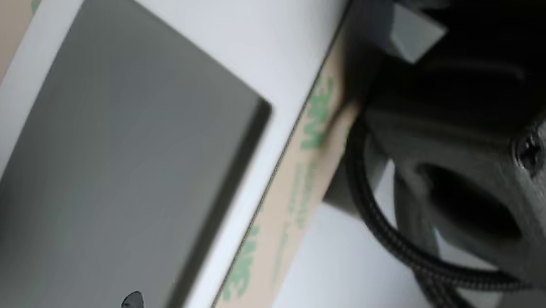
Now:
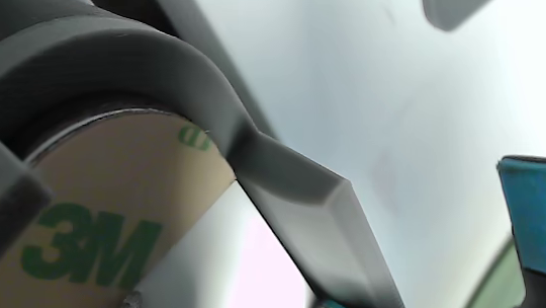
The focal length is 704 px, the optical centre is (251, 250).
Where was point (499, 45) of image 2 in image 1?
out of view
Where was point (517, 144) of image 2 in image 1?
out of view
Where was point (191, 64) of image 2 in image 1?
out of view
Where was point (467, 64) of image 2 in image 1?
out of view
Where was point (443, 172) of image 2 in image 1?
out of view
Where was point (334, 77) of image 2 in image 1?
out of view
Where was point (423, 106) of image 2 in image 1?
out of view
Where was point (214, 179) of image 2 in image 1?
out of view
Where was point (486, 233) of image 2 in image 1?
out of view
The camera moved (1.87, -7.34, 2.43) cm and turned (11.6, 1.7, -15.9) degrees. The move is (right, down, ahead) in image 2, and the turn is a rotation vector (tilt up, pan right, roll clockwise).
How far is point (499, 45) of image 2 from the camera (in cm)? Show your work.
Match in image 1: out of view, so can't triangulate
Estimated depth: about 36.5 cm
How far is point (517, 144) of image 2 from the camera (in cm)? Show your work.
Match in image 1: out of view, so can't triangulate
Estimated depth: about 44.5 cm
